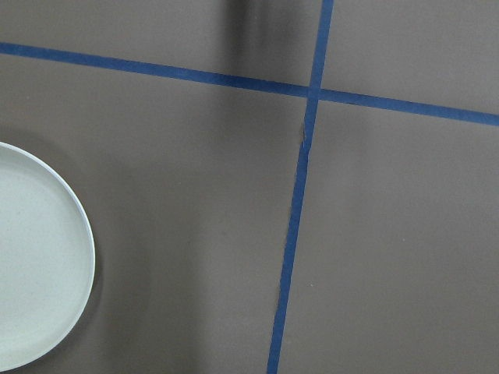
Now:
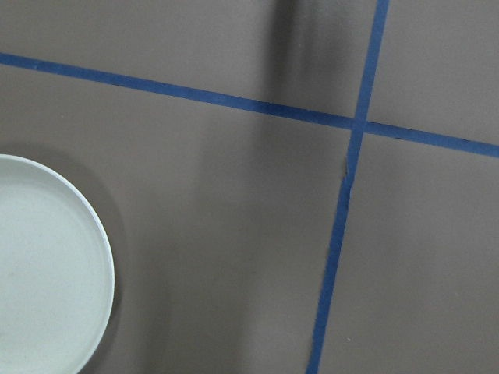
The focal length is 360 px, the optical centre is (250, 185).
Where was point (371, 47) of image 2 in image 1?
[322, 18]
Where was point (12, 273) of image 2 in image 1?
out of view
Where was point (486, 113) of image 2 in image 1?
[427, 77]
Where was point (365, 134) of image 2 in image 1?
[320, 101]
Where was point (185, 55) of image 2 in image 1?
[146, 31]
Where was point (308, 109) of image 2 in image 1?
[266, 79]
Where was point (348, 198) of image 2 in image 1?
[307, 161]
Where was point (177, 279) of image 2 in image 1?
[154, 245]
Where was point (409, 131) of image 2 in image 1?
[359, 96]
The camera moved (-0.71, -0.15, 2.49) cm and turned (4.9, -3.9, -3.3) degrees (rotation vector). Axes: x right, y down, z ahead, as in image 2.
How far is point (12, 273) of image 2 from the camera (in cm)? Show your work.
Same point in image 1: out of view, so can't triangulate
Depth by eye ≈ 30.6 cm
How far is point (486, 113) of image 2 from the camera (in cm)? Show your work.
Same point in image 1: (427, 77)
Lens distortion: small
Without the rotation = (427, 77) rotated by (-4.9, 3.9, 3.3) degrees = (460, 118)
Disparity in x = 460 - 486 = -26 px
Pixels from centre = 460 - 250 = 210 px
Depth = (focal length · move right - pixels from centre · move ahead) / disparity = (360 · (-0.71) - 210 · 2.49) / (-26) = (-255.6 - 522.9) / (-26) = -778.5 / (-26) = 29.9 cm
